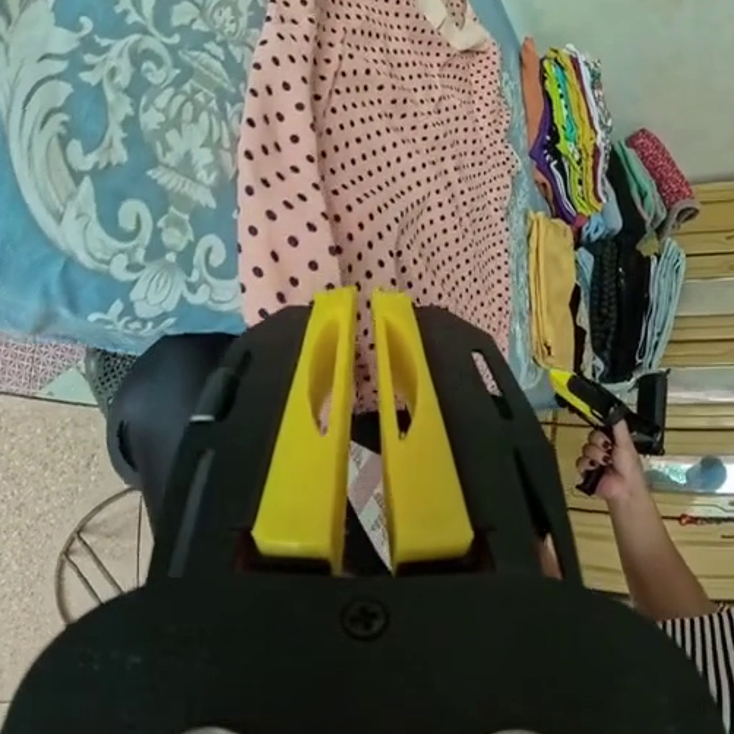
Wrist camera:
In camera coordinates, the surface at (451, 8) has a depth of fifty-nine centimetres.
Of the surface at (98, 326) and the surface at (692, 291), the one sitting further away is the surface at (692, 291).
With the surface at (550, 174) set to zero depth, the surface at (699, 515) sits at forty-seven centimetres.
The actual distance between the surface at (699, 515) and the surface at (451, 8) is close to two hundred nineteen centimetres.
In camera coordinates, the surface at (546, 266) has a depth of ninety-four centimetres.
